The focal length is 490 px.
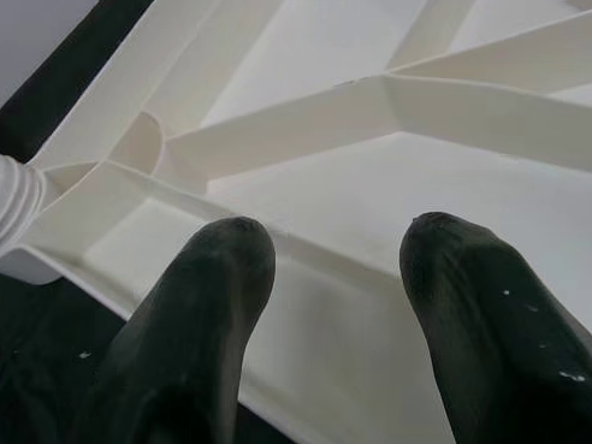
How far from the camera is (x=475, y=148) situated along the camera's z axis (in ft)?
0.560

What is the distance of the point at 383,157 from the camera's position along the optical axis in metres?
0.185

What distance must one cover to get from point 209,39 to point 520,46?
0.478 feet

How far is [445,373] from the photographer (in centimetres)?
8.0

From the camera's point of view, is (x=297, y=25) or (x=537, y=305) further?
(x=297, y=25)

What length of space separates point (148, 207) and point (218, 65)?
81mm

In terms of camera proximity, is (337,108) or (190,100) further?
(190,100)

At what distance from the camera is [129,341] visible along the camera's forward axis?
0.063 meters

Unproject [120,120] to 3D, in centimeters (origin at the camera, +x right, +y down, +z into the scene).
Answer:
(-7.9, -4.6, 22.0)

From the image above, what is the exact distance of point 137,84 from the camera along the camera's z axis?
0.228m

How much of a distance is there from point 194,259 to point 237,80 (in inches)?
7.60

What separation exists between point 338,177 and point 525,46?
77 mm

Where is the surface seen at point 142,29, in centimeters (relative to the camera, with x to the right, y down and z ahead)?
(-8.1, -10.1, 25.4)

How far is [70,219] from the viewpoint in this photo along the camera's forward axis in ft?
0.693

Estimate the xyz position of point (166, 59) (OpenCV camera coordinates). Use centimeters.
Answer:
(-6.1, -7.6, 22.8)

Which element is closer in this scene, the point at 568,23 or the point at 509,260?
the point at 509,260

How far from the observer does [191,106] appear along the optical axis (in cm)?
23.8

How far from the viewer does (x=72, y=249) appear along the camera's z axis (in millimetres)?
219

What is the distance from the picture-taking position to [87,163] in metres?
0.214

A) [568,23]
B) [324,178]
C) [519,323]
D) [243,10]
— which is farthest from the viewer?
[243,10]

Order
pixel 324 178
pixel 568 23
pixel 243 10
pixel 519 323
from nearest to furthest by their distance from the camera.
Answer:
pixel 519 323 < pixel 568 23 < pixel 324 178 < pixel 243 10

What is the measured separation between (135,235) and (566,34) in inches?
7.02

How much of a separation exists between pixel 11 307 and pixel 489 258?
0.269 metres
